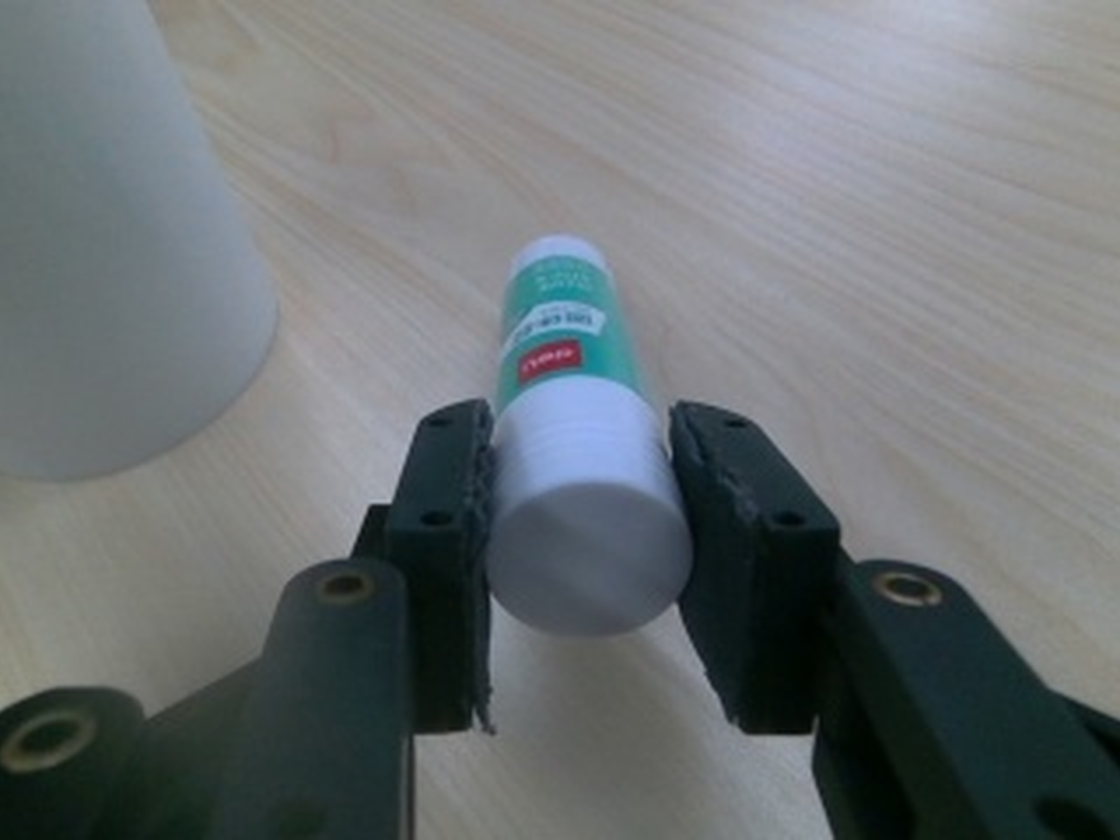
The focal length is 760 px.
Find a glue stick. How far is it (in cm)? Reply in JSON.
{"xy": [572, 446], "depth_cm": 9.2}
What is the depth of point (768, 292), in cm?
18.5
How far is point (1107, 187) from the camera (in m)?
0.196
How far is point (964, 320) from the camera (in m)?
0.174
